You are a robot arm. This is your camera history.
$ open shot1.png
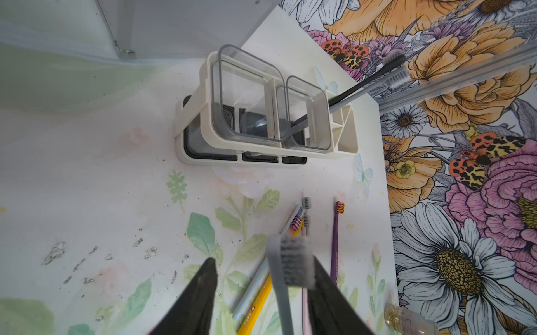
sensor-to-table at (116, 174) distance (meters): 0.188
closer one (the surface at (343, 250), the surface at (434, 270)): surface at (343, 250)
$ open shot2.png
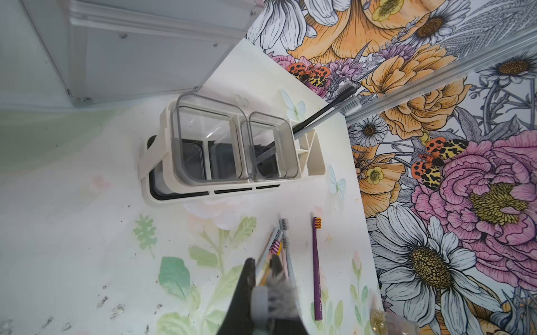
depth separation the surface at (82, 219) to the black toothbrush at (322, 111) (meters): 0.074
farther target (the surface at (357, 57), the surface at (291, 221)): surface at (357, 57)
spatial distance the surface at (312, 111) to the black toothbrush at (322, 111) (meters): 0.337
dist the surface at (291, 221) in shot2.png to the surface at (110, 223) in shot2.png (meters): 0.291
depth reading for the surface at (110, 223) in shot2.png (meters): 0.192
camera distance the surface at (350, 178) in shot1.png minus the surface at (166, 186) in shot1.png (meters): 0.270
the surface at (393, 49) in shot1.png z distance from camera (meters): 0.519
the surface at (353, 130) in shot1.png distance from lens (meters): 0.285
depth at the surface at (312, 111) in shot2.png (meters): 0.573
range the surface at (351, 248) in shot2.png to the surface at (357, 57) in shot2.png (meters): 0.502
